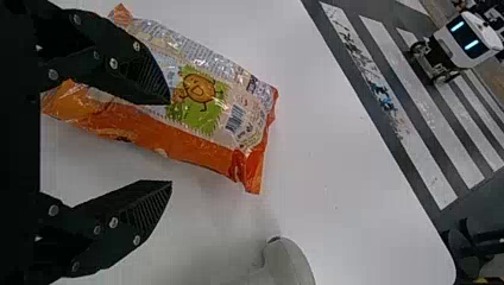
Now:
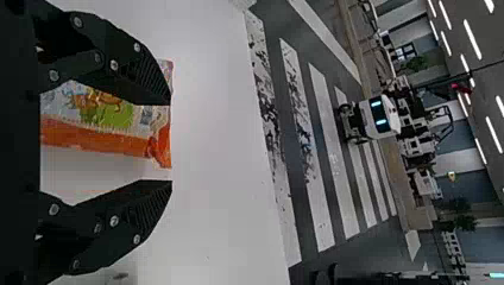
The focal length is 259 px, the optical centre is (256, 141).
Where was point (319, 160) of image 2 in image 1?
[406, 113]
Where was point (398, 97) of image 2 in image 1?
[484, 10]
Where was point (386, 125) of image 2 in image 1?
[480, 45]
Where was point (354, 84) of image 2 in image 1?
[420, 18]
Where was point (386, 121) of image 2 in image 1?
[479, 41]
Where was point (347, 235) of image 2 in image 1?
[469, 184]
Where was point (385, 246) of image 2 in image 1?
out of view
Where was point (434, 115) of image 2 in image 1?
out of view
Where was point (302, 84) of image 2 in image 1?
[360, 40]
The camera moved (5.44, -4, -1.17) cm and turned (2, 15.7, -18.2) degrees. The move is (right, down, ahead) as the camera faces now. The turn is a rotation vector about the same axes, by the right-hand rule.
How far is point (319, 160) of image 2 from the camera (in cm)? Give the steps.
Match in image 1: (406, 113)
Lens distortion: small
With the camera's turn undone = (406, 113) rotated by (-2, -15.7, 18.2) degrees = (323, 157)
Shift in x = 323 - 319 = 4 px, too small to triangulate
Depth ≈ 282.4 cm
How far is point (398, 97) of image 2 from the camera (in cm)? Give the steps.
Match in image 1: (484, 10)
Lens distortion: small
With the camera's turn undone = (484, 10) rotated by (-2, -15.7, 18.2) degrees = (400, 96)
Shift in x = 400 - 398 = 2 px, too small to triangulate
Depth ≈ 805.9 cm
